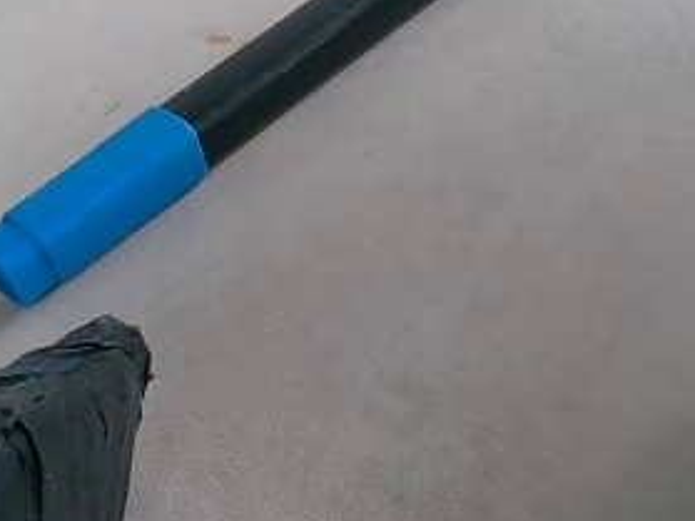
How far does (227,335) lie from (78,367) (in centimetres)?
3.4

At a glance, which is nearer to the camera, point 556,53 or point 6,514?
point 6,514

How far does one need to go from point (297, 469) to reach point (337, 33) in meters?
0.07

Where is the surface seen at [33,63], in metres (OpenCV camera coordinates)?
(-0.052, -0.032, 0.164)

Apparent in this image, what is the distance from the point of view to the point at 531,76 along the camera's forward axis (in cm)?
14.7

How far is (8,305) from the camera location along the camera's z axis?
0.410ft

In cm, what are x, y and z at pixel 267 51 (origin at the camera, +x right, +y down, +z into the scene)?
(-1.1, -3.0, 14.4)

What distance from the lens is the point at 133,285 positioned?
125 mm

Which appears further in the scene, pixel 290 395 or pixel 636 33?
pixel 636 33

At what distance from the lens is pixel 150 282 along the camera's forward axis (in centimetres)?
12.6

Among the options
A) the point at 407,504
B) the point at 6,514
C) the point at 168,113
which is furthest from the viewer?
the point at 168,113

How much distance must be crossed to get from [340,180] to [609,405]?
50 millimetres

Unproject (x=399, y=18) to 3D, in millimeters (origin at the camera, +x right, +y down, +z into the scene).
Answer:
(8, -38, 158)

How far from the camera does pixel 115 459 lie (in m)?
0.10

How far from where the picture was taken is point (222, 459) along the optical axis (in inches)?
4.13

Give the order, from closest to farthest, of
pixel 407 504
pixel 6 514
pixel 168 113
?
pixel 6 514 < pixel 407 504 < pixel 168 113

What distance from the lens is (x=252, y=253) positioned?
127 millimetres

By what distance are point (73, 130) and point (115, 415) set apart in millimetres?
68

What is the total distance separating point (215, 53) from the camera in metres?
0.16

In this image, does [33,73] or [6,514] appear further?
[33,73]

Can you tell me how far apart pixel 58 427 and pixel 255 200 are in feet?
0.20

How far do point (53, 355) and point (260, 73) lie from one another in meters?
0.07

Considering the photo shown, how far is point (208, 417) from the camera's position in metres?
0.11
